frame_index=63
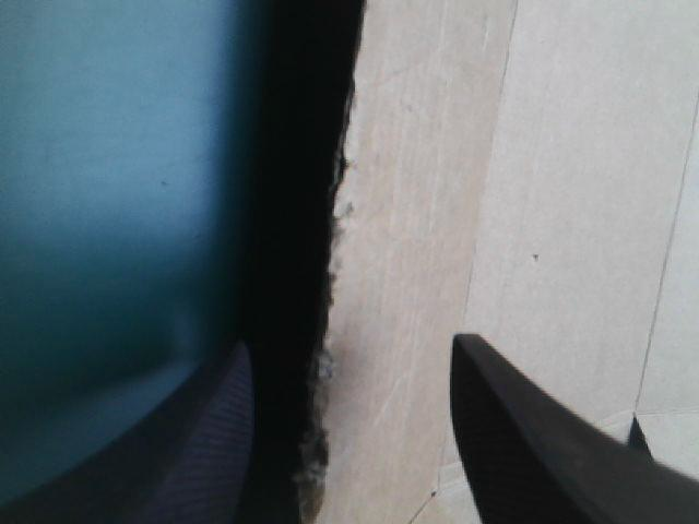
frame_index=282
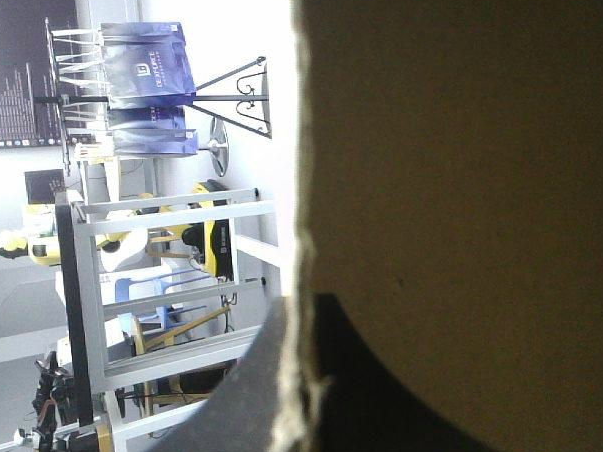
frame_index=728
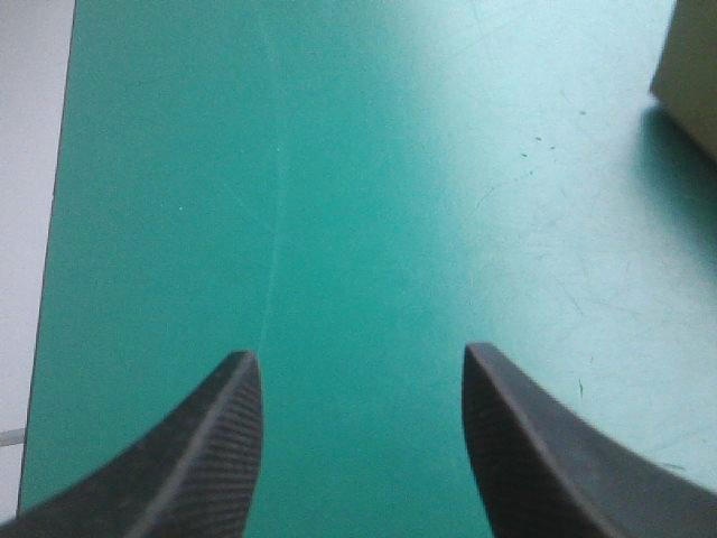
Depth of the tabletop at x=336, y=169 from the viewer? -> About 37.0 centimetres
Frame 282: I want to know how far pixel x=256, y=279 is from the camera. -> About 361.4 centimetres
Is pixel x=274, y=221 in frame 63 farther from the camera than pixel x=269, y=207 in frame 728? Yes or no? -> No
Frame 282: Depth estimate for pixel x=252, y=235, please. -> About 358.0 centimetres
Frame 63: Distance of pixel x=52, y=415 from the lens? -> About 11.8 centimetres
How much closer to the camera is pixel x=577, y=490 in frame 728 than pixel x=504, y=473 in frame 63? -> 2.1 centimetres
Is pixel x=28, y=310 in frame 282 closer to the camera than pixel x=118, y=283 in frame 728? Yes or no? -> No
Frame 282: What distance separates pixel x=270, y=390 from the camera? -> About 7.9 centimetres
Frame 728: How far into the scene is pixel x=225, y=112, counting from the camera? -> About 41.8 centimetres
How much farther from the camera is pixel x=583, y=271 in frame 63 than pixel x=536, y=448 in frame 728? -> 17.5 centimetres
